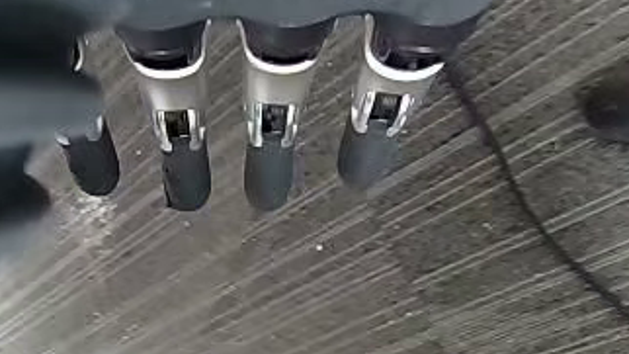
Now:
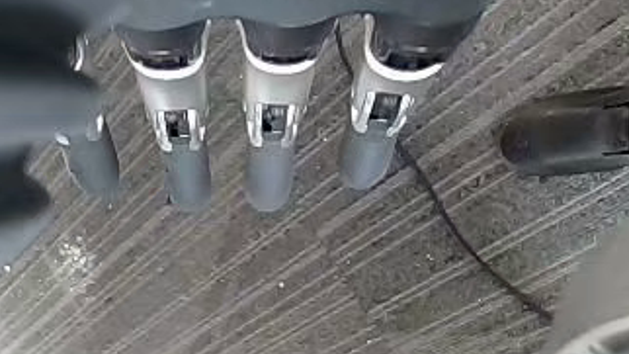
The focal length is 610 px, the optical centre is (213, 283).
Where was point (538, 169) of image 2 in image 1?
[622, 136]
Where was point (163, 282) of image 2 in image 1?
[188, 238]
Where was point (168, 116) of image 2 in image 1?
on the gripper
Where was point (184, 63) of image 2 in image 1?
on the gripper
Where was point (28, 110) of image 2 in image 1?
on the gripper
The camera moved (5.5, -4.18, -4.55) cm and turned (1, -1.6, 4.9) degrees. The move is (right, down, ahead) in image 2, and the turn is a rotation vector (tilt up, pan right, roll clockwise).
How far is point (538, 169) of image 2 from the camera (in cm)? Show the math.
In image 1: (622, 136)
Lens distortion: small
Corrected for the turn = (622, 136) rotated by (-1, 1.6, -4.9) degrees = (631, 109)
Shift in x = 631 - 538 = 93 px
Pixels from centre = 631 - 213 = 418 px
Depth = (focal length * move right - pixels from centre * move ahead) / shift = (610 * 5.5 - 418 * (-4.55)) / 93 = (3355 - (-1901.9)) / 93 = 5256.9 / 93 = 56.5 cm
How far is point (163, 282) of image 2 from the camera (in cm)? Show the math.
In image 1: (188, 238)
Lens distortion: small
Corrected for the turn = (188, 238) rotated by (-1, 1.6, -4.9) degrees = (202, 250)
Shift in x = 202 - 163 = 39 px
Pixels from centre = 202 - 213 = -11 px
Depth = (focal length * move right - pixels from centre * move ahead) / shift = (610 * 5.5 - (-11) * (-4.55)) / 39 = (3355 - 50.05) / 39 = 3304.95 / 39 = 84.7 cm
